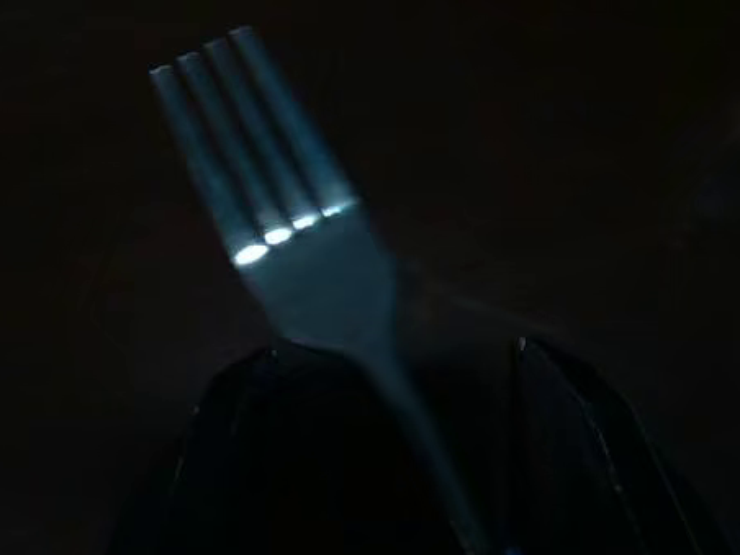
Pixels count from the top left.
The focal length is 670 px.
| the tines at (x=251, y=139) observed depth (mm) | 111 |
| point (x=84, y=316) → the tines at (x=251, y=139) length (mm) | 40 |
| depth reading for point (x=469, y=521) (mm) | 88 |
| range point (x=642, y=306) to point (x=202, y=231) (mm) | 73 |
